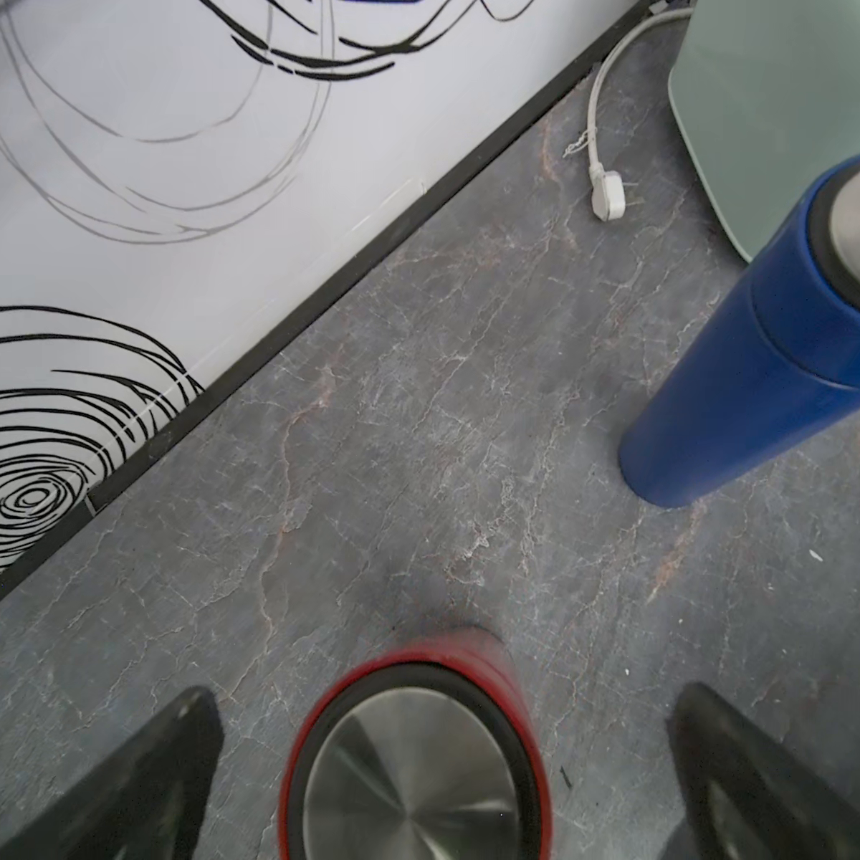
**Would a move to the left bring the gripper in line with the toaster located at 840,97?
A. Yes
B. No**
B. No

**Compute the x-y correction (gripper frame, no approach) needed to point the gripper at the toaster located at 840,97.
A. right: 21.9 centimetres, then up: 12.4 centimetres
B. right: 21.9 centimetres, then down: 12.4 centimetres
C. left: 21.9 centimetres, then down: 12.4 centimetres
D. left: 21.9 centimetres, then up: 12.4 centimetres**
A. right: 21.9 centimetres, then up: 12.4 centimetres

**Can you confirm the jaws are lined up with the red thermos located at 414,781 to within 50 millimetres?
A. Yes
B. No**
A. Yes

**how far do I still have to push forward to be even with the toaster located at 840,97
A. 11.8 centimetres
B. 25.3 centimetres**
B. 25.3 centimetres

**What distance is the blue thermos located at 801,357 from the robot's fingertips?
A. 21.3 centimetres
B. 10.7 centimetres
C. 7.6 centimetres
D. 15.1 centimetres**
D. 15.1 centimetres

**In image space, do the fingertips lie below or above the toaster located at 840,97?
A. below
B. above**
A. below

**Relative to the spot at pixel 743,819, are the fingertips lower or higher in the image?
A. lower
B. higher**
B. higher

